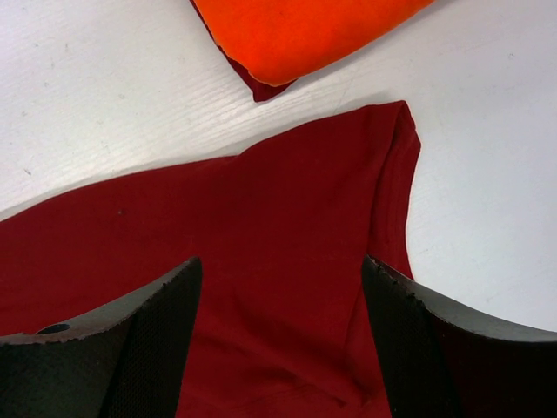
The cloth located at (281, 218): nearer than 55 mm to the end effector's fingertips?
No
